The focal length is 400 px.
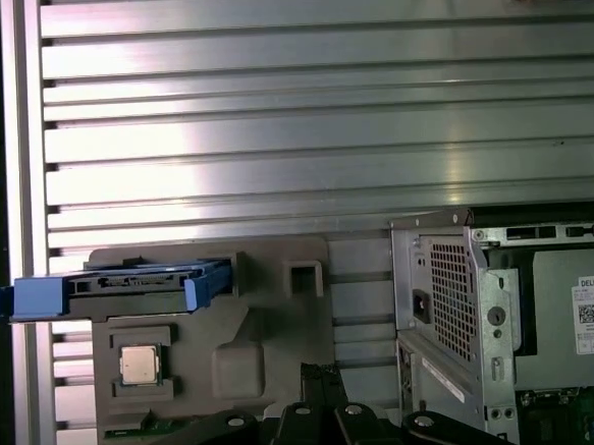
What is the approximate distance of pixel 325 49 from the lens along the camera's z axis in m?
0.382

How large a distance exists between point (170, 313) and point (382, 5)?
1.119 ft

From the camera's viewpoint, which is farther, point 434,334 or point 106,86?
point 106,86

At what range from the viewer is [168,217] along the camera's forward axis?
0.374 meters

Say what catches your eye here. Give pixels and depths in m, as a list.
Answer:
- disk (132,279): 0.220 m
- processor chip (139,365): 0.349 m

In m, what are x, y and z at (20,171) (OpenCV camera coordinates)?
(-0.258, -0.048, 0.372)

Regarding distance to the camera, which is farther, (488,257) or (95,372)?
(95,372)

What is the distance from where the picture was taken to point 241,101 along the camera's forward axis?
0.379 m

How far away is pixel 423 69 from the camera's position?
384mm

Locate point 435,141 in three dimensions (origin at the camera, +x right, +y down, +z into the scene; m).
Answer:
(0.132, -0.077, 0.382)

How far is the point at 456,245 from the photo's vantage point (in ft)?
0.853

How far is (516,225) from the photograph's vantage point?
21.0 centimetres

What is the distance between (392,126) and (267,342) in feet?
0.763

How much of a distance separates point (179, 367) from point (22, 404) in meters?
0.150

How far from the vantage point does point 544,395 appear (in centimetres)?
35.3

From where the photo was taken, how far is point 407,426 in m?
0.107

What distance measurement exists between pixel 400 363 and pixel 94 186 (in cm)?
32.4

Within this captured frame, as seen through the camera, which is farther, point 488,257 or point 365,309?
point 365,309
